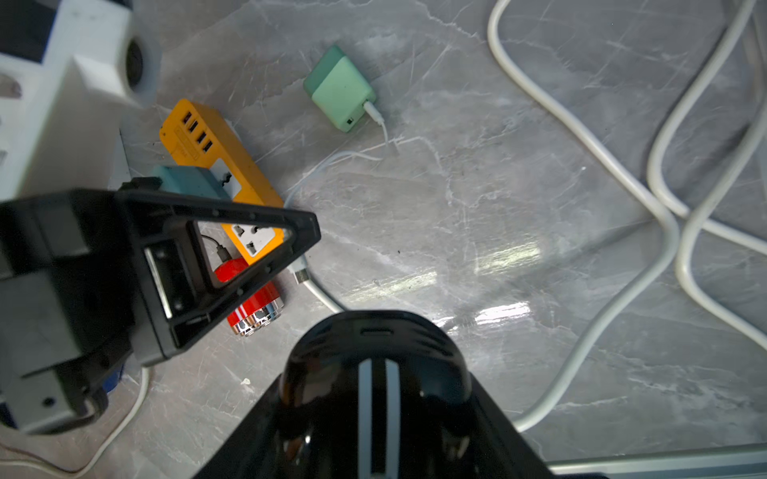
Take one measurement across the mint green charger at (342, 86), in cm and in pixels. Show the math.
True size ≈ 4.0 cm
Opposite edges: (319, 107), (359, 72)
Apparent size = √((359 - 319)² + (107 - 72)²) = 53 px
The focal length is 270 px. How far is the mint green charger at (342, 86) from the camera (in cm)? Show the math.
Depth = focal length · true size / apparent size = 270 · 4.0 / 53 = 20.4 cm
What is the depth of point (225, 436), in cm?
33.0
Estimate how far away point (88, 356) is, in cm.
9.1
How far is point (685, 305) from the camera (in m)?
0.200
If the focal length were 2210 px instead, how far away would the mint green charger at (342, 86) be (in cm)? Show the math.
Depth = focal length · true size / apparent size = 2210 · 4.0 / 53 = 166.8 cm
